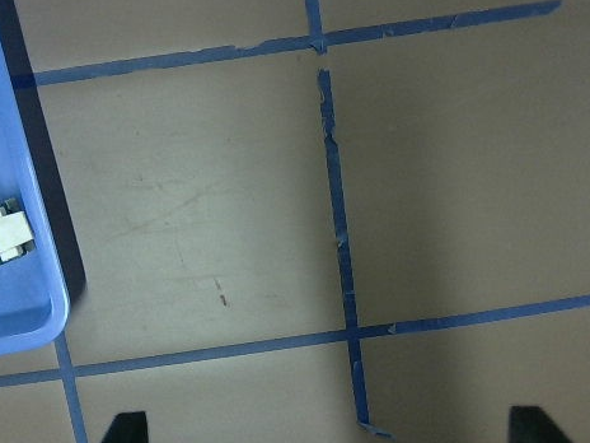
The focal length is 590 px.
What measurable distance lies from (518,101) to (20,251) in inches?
15.60

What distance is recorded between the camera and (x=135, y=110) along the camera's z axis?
1.461 ft

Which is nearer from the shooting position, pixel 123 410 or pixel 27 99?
pixel 27 99

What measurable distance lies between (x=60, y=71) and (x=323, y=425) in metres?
0.360

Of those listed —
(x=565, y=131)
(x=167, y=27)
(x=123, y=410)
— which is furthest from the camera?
(x=123, y=410)

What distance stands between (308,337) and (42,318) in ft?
0.702

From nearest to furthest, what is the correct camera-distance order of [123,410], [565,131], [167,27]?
[167,27] → [565,131] → [123,410]

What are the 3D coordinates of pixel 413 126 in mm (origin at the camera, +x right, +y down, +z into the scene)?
(92, -74, 459)

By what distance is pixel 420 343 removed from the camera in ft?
1.638

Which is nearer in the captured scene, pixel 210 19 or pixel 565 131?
pixel 210 19

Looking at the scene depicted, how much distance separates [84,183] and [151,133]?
0.220ft

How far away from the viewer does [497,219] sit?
47.9cm

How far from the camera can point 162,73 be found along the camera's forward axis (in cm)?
44.0

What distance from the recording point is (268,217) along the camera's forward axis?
469 mm

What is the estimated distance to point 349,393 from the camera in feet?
1.661

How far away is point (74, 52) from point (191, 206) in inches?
5.71

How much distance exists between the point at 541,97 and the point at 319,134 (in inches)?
6.85

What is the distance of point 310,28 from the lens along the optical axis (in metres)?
0.439

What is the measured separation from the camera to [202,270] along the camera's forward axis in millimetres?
476

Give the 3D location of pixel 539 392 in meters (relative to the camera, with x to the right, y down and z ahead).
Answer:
(0.211, 0.147, 0.515)

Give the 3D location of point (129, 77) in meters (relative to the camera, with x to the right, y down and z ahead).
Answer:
(-0.126, -0.109, 0.440)

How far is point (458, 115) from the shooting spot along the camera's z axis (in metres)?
0.459
